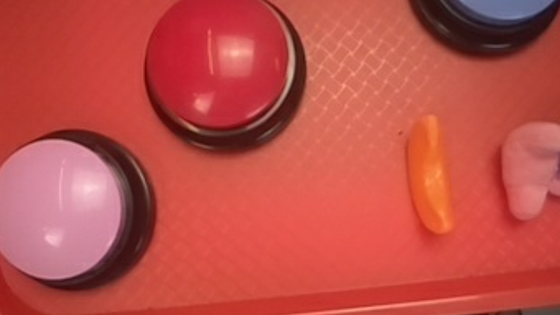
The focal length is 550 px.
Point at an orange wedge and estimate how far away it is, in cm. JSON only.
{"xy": [429, 172], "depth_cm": 28.1}
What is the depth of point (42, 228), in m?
0.264
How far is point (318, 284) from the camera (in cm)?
29.9
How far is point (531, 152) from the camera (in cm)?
27.1
